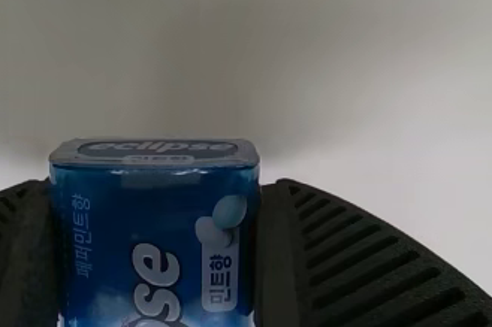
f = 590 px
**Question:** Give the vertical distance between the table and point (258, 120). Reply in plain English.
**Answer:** Relative to the table, the height of point (258, 120) is 0.000 m.

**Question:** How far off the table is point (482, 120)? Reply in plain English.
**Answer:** Point (482, 120) is 0.000 m above the table.

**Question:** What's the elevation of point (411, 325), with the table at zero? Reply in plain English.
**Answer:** Point (411, 325) is 0.089 m above the table.

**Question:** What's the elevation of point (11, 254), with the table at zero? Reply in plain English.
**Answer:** Relative to the table, the height of point (11, 254) is 0.071 m.

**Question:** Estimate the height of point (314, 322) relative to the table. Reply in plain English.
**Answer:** Measured up from the table, point (314, 322) is at 0.088 m.

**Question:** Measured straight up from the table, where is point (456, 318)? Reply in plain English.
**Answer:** Point (456, 318) is 0.089 m above the table.

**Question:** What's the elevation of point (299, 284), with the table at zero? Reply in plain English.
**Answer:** Relative to the table, the height of point (299, 284) is 0.080 m.

